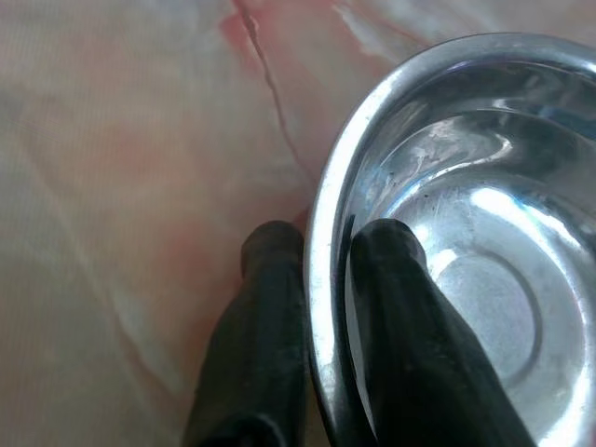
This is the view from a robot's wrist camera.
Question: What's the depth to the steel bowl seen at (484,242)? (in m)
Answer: Approx. 0.132 metres

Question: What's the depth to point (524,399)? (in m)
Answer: Approx. 0.116 metres

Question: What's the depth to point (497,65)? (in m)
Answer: Approx. 0.103 metres

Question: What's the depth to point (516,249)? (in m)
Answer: Approx. 0.134 metres

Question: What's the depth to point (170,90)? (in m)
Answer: Approx. 0.132 metres

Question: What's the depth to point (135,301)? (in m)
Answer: Approx. 0.107 metres

